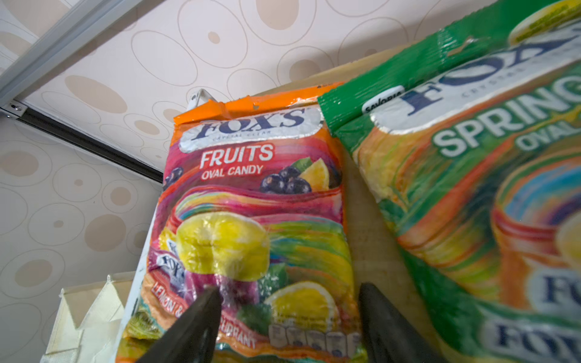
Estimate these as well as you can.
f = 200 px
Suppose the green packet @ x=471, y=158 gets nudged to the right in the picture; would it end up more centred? no
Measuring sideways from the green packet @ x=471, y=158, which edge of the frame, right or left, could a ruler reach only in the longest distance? left
